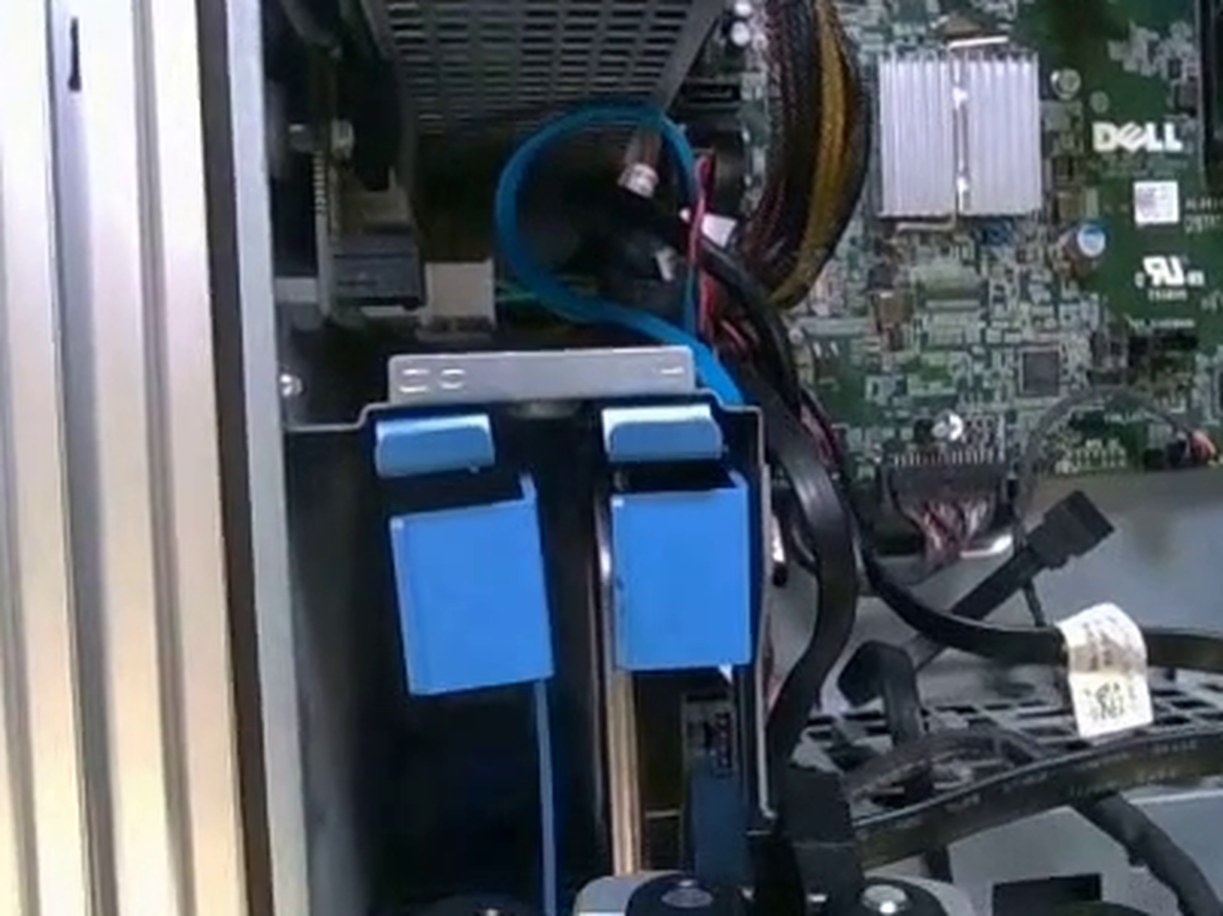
Measured across, the empty blue carrier at (x=465, y=586) comes to 21 millimeters.
The true length of the empty blue carrier at (x=465, y=586), not its pixel size, is 40 millimeters.
Between the empty blue carrier at (x=465, y=586) and the green motherboard at (x=1148, y=171), the object deeper in the scene is the green motherboard.
The disk at (x=638, y=759) lies at roughly 182 millimeters from the camera.
